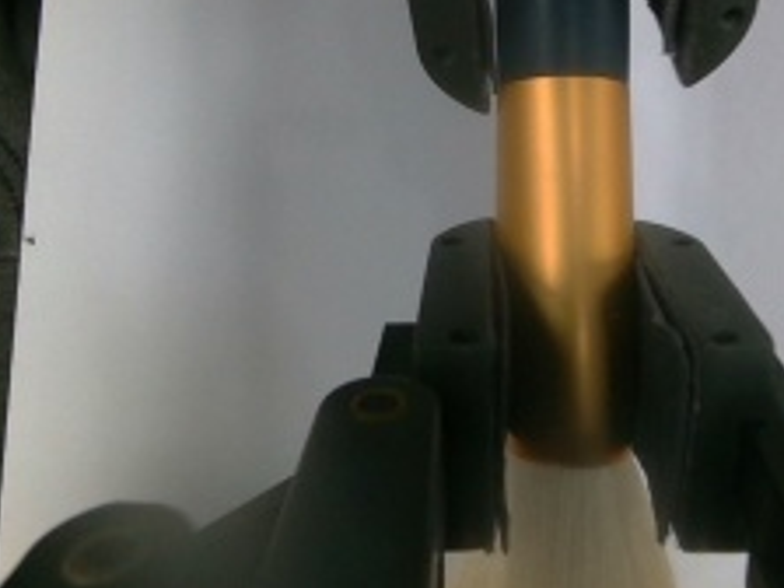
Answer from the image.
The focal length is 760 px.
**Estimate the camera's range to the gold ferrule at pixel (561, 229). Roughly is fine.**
0.08 m.

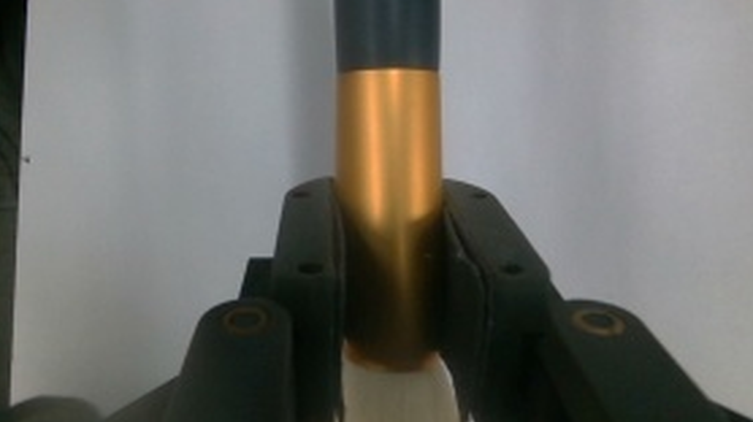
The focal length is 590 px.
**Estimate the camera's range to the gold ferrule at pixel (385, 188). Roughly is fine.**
0.08 m.

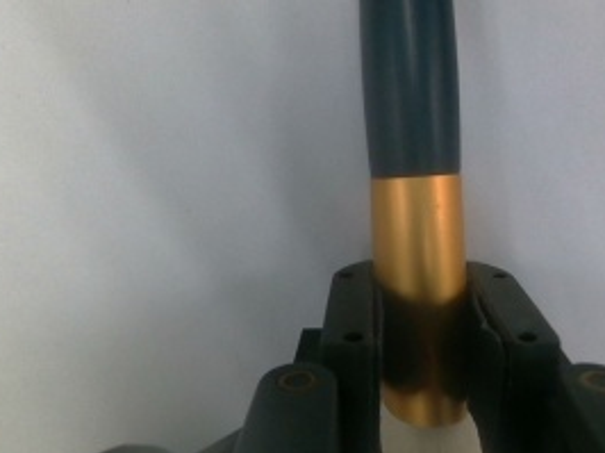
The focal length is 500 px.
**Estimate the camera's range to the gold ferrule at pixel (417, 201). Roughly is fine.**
0.07 m.

